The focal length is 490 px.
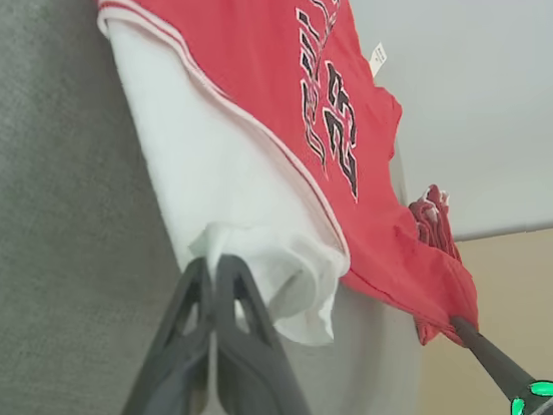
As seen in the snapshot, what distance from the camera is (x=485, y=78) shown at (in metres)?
0.953

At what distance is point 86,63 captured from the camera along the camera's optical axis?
0.178 m

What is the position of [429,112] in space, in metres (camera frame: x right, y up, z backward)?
(0.296, 0.183, -1.020)

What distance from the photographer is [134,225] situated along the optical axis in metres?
0.190

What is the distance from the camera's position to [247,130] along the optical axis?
0.198 meters

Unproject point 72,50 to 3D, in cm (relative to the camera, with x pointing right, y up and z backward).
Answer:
(-7.4, 5.7, -17.4)

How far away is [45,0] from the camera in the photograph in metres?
0.165

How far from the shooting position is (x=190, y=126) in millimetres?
175

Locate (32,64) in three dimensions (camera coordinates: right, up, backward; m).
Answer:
(-0.084, 0.050, -0.162)

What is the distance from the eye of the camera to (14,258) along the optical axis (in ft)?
0.492

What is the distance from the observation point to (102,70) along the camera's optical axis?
0.182m

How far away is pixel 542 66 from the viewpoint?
93.5 centimetres
